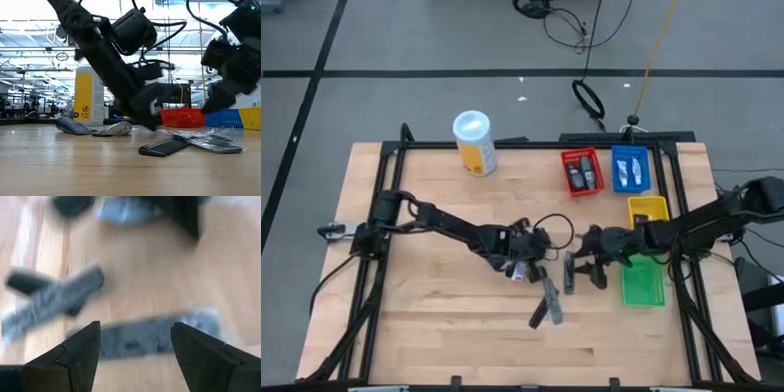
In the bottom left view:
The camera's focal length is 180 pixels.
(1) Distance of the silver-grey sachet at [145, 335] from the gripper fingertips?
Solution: Approximately 1.9 inches
